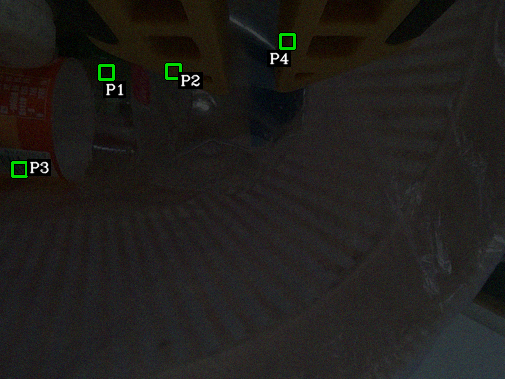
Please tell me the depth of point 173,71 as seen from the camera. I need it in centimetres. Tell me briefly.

About 7.6 cm.

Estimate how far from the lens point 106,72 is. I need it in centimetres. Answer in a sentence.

The depth is 13.3 cm.

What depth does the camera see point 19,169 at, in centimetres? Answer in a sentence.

Its depth is about 12.8 cm.

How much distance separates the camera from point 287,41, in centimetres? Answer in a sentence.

It's roughly 6.7 cm from the lens.

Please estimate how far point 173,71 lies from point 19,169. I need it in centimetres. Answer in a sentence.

It comes to 9.6 cm.

